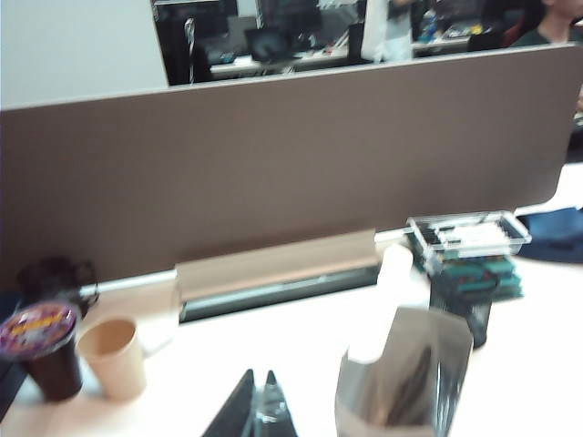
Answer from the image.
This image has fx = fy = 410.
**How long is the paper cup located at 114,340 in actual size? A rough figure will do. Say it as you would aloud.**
Ten centimetres.

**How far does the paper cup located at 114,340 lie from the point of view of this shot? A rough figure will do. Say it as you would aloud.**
Fifty-five centimetres.

